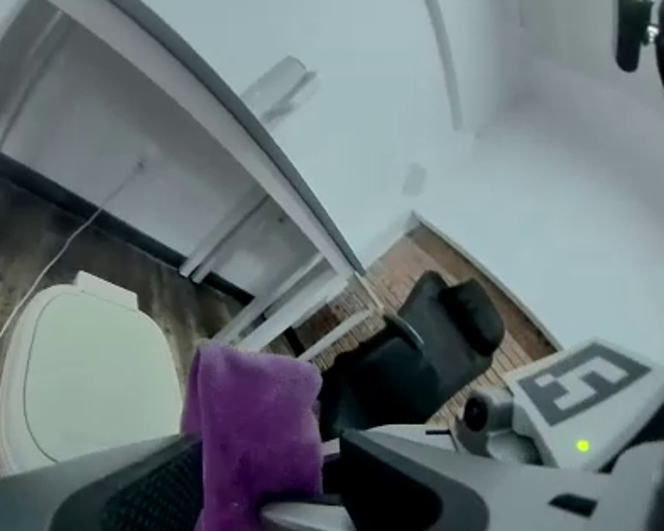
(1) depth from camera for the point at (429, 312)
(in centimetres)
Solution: 104.5 centimetres
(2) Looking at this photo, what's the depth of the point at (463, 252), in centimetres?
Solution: 172.2 centimetres
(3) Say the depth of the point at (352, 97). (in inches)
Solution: 51.5 inches
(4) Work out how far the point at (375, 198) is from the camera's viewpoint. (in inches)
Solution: 73.6 inches
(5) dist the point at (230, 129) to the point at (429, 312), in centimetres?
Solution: 95.5 centimetres
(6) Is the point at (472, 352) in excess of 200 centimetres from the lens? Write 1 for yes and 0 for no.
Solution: 0
